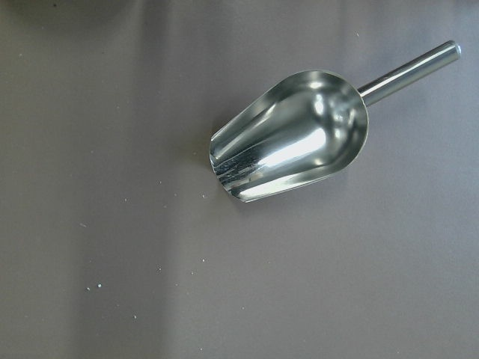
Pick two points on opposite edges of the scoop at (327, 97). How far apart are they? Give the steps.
Real size ≈ 8.3 cm
Edges: (309, 71), (362, 147)
Size in pixels = √((362 − 309)² + (147 − 71)²) = 93 px
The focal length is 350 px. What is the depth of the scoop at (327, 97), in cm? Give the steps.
Distance from the camera = focal length × real size ÷ size in pixels = 350 × 8.3 ÷ 93 = 31.2 cm
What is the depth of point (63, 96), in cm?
33.5
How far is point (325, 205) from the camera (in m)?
0.349
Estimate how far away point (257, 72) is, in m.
0.346
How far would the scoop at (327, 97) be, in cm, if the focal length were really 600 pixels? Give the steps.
Distance from the camera = focal length × real size ÷ size in pixels = 600 × 8.3 ÷ 93 = 53.5 cm
